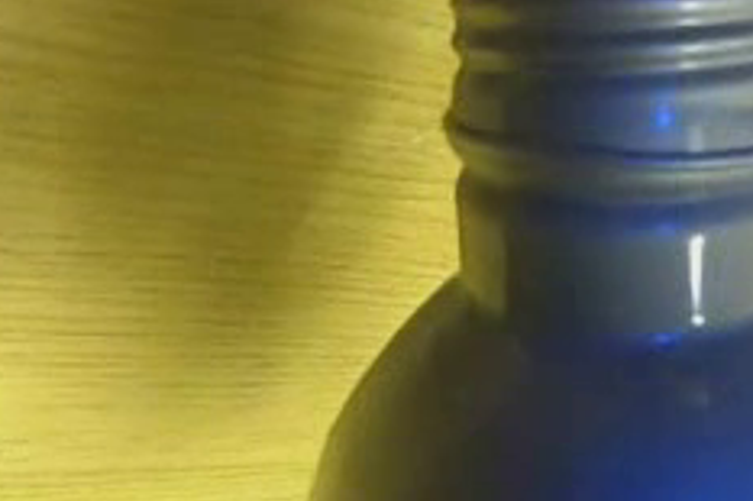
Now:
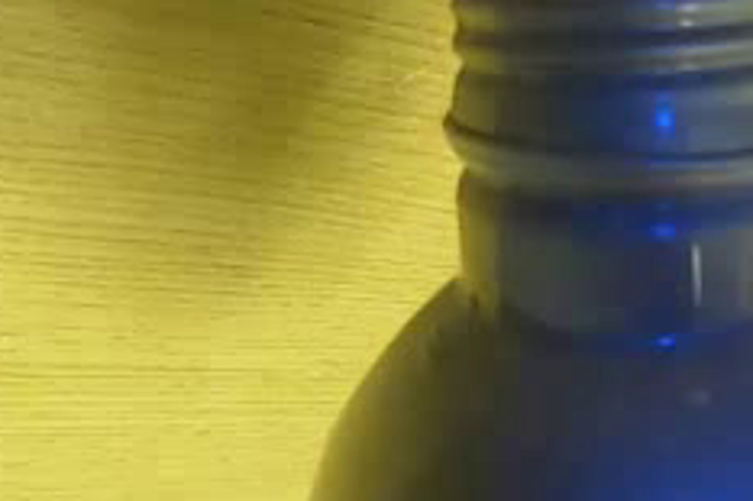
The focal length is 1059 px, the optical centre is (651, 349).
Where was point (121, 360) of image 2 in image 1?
[144, 459]
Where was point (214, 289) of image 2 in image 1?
[236, 377]
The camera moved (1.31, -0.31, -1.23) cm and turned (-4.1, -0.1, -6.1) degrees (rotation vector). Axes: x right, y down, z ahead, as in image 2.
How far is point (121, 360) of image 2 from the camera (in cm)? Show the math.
Match in image 1: (144, 459)
Lens distortion: too large to triangulate
Depth ≈ 28.2 cm
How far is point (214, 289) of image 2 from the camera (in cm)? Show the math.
Match in image 1: (236, 377)
Lens distortion: too large to triangulate
Depth ≈ 28.0 cm
